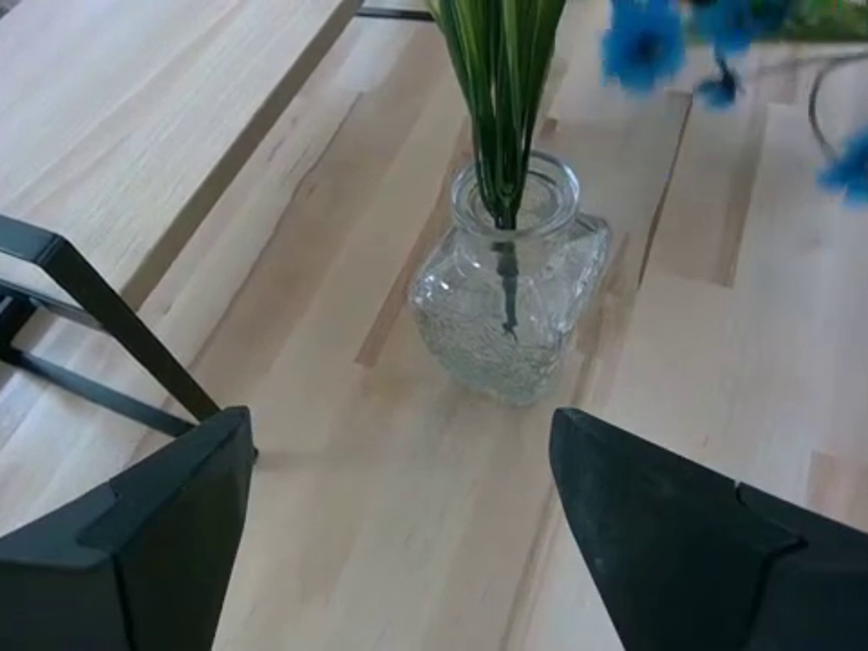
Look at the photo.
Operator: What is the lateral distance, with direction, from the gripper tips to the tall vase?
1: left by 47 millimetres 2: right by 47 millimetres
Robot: 2
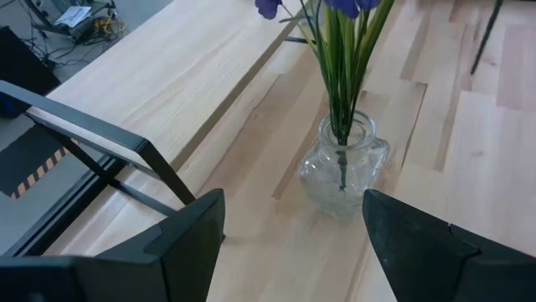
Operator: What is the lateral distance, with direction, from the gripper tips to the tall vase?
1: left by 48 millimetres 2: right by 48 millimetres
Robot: 2
